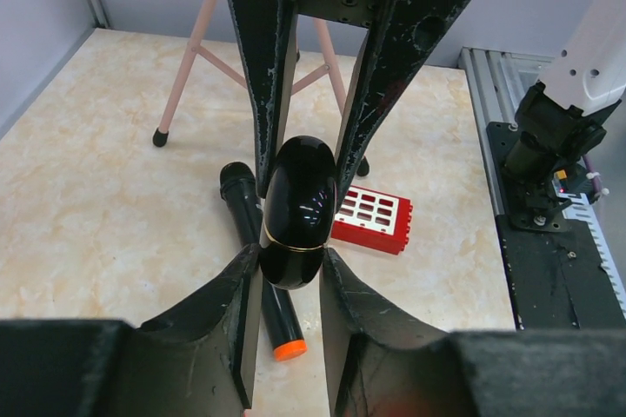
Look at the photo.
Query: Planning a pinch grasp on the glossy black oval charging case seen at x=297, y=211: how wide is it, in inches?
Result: 0.9
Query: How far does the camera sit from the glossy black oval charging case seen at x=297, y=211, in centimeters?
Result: 11.4
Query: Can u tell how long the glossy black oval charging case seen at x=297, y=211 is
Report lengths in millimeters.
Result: 52
